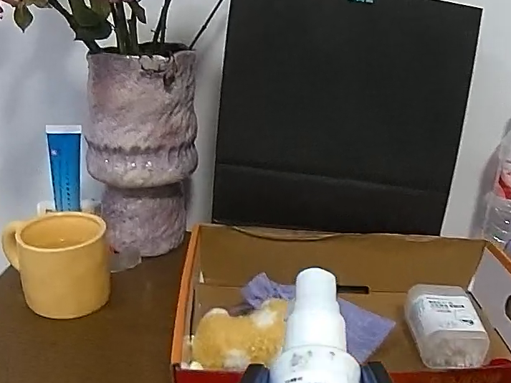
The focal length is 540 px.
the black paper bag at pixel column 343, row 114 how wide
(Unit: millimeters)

252mm

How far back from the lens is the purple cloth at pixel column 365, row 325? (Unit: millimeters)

502mm

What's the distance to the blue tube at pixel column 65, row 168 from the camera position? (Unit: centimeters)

59.2cm

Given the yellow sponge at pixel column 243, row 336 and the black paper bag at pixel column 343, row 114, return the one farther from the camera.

the black paper bag

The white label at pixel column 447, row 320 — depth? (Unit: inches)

19.2in

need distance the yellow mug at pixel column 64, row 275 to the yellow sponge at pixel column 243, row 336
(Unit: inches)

7.7in

